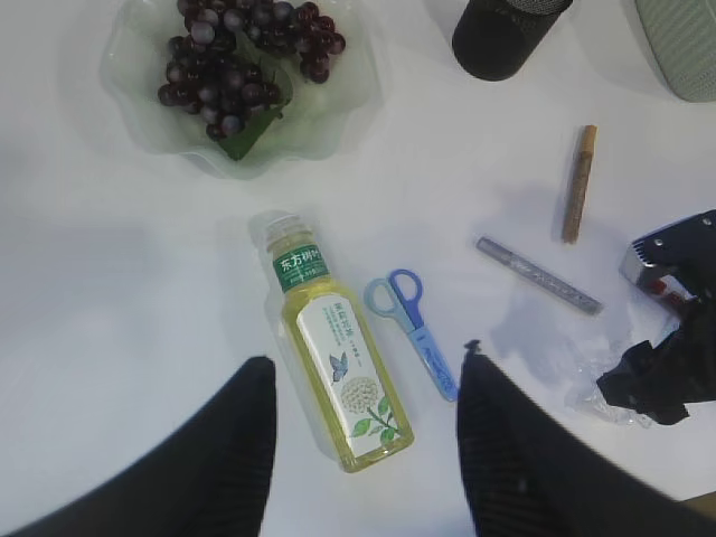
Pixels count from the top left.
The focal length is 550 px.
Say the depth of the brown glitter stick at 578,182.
around 542 millimeters

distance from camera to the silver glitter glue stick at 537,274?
around 513 millimeters

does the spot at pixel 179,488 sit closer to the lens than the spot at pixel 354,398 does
yes

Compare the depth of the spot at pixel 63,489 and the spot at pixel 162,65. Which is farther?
the spot at pixel 162,65

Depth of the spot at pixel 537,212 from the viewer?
around 541 millimeters

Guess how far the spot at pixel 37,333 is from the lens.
around 444 millimeters

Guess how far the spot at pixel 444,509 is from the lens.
around 457 millimeters

